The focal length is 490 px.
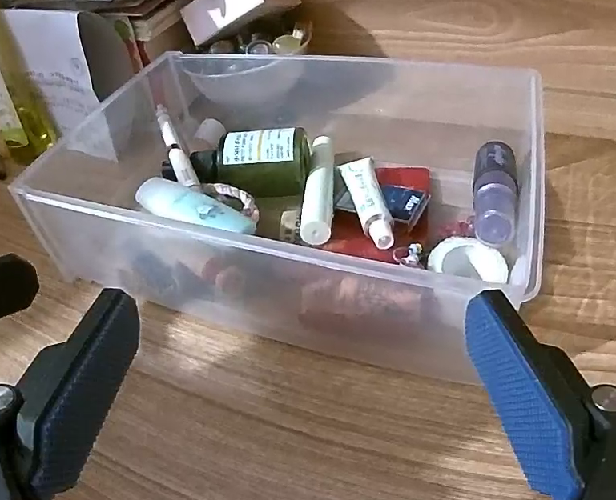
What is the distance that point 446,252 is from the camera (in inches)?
8.97

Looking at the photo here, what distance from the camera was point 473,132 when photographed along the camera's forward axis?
28.6 cm

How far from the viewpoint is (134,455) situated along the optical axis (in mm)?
205

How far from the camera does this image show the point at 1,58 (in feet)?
1.10

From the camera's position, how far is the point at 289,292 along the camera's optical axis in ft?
0.66

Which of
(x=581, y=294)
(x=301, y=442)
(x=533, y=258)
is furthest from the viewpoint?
(x=581, y=294)

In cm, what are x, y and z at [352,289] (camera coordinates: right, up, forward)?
(1.6, -1.5, 18.2)

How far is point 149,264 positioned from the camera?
0.758 ft

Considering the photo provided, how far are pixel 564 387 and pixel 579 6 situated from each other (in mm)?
347

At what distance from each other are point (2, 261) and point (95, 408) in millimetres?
81

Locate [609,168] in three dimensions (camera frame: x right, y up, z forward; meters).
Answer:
(0.204, 0.048, 0.287)

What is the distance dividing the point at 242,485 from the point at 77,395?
0.448 ft

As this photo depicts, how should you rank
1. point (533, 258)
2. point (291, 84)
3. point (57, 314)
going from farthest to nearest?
1. point (291, 84)
2. point (57, 314)
3. point (533, 258)

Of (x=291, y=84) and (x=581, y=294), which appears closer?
(x=581, y=294)

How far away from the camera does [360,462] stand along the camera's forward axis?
0.631 ft

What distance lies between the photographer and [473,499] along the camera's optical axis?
172mm

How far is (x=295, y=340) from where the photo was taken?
0.23 metres

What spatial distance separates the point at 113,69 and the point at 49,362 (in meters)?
0.33

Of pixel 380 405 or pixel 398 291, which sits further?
pixel 380 405

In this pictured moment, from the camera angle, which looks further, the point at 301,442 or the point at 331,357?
the point at 331,357

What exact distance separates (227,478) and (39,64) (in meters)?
0.35

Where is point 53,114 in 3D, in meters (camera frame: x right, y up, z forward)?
(-0.235, 0.117, 0.400)

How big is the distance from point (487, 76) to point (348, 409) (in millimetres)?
192
